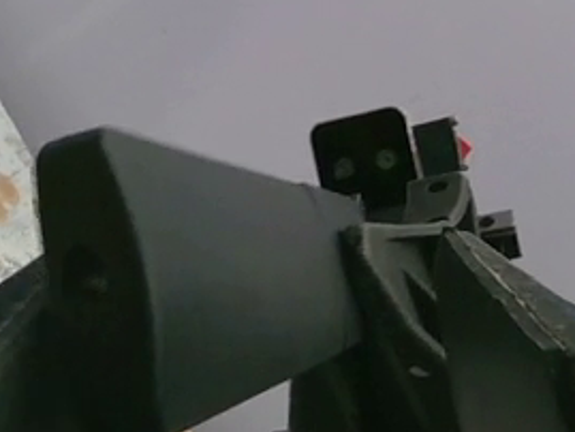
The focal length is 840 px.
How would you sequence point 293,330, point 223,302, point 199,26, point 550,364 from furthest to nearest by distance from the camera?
point 199,26, point 293,330, point 223,302, point 550,364

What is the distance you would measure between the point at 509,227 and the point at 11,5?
0.646 meters

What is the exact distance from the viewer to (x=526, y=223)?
2.310ft

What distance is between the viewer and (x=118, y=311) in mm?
99

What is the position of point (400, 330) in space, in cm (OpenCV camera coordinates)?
(2.7, 2.7, 20.6)

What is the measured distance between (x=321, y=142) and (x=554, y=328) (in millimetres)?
252

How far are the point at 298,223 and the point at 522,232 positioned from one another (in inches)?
22.44

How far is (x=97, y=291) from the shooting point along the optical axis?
0.328 ft

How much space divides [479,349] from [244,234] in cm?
4.0

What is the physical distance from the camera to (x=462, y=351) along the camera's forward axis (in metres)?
0.135

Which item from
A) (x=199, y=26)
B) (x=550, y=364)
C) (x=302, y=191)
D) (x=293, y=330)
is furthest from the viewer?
(x=199, y=26)

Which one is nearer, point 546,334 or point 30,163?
point 546,334

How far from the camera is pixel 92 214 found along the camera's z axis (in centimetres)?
10.0

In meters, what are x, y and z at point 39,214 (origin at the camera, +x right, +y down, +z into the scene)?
(-0.030, 0.000, 0.102)

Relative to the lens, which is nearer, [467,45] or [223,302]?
[223,302]

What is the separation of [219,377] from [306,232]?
6.3 centimetres

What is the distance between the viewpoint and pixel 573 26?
2.267 feet

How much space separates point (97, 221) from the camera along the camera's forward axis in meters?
0.100

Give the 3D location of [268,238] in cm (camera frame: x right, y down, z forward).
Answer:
(-0.3, 0.4, 14.6)

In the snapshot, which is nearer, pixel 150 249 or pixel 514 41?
pixel 150 249

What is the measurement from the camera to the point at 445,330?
0.148m

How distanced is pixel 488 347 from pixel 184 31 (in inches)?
26.98

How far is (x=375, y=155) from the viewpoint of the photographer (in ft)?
1.118
